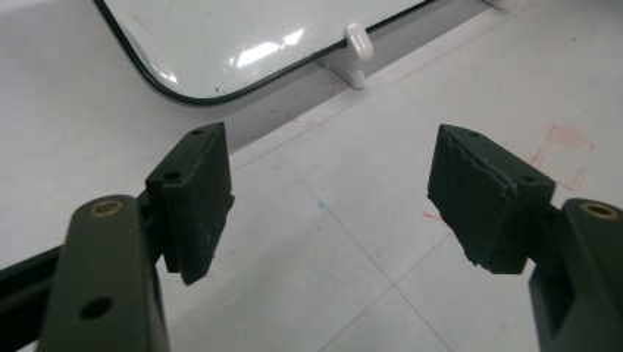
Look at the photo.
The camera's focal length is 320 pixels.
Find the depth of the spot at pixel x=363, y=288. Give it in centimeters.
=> I'd estimate 13.9 centimetres.
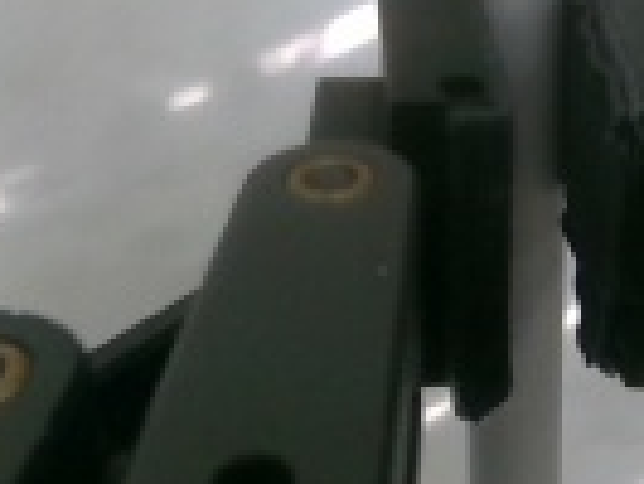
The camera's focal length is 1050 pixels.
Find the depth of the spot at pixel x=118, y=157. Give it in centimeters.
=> I'd estimate 17.0 centimetres.
